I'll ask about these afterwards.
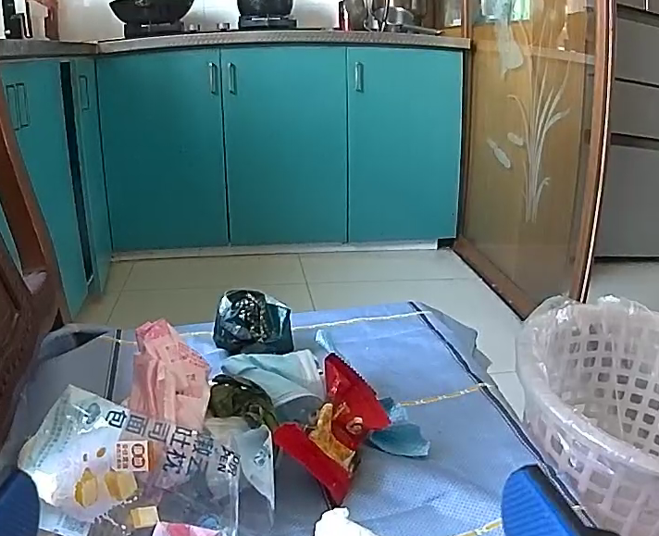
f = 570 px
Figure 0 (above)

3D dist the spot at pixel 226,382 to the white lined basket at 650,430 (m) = 0.46
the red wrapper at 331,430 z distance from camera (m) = 0.38
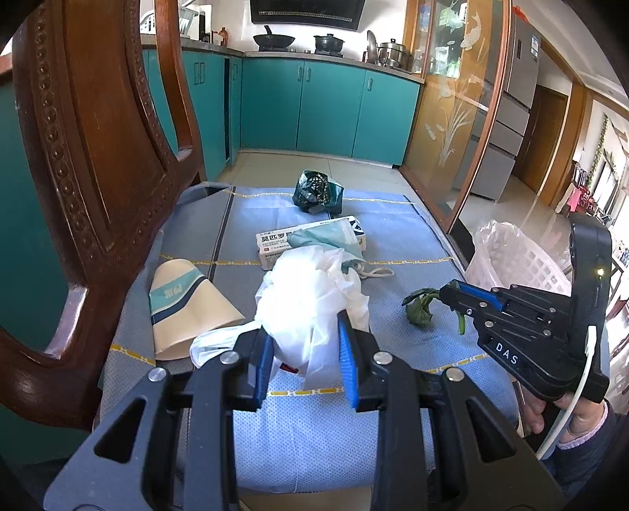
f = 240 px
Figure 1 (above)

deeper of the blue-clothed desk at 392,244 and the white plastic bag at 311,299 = blue-clothed desk
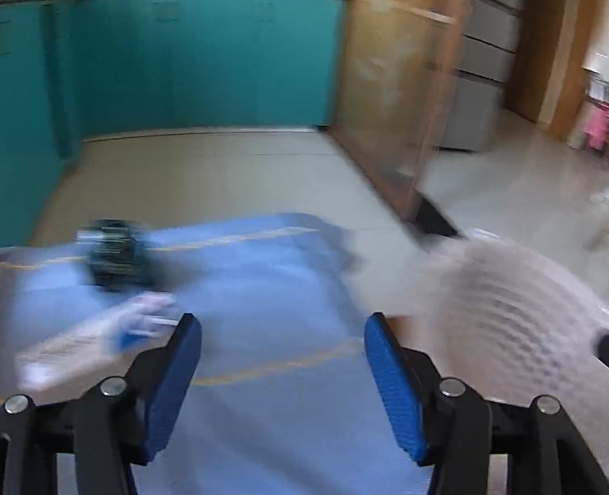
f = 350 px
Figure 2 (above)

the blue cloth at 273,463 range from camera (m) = 0.19
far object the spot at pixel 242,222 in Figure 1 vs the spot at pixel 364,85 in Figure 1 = spot at pixel 364,85 in Figure 1
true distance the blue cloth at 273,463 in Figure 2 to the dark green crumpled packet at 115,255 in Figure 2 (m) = 0.21
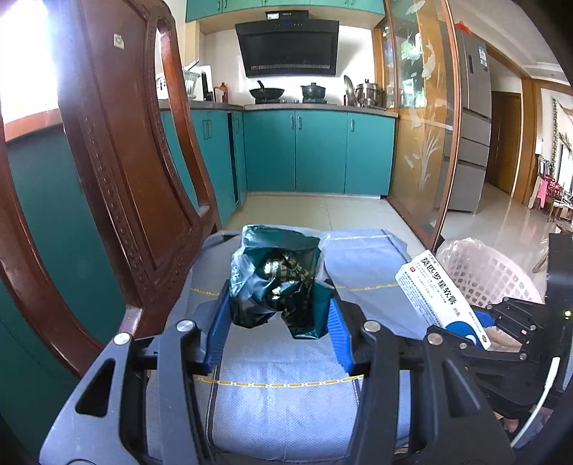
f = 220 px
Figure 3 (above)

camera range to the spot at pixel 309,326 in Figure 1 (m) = 0.10
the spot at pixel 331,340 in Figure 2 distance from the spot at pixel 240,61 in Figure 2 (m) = 1.57
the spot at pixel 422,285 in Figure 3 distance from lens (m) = 0.17
